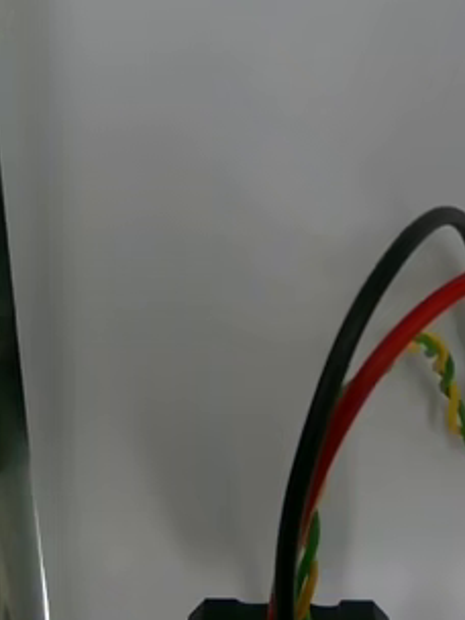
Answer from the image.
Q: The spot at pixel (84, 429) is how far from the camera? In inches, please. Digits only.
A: 4.5
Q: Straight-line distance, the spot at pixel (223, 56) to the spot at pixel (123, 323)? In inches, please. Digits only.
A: 1.5
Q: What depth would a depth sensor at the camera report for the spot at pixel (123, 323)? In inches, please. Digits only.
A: 4.2
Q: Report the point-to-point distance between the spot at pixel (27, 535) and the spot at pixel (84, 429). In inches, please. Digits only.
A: 0.8
